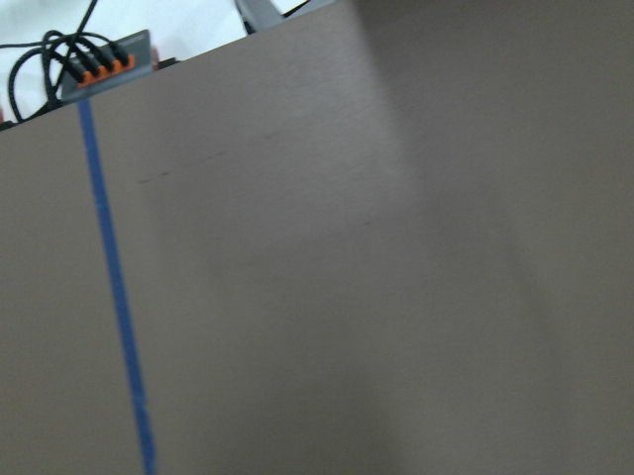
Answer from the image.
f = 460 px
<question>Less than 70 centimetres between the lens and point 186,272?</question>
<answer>Yes</answer>
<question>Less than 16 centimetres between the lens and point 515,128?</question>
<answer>No</answer>
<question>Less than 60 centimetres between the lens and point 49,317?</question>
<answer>Yes</answer>
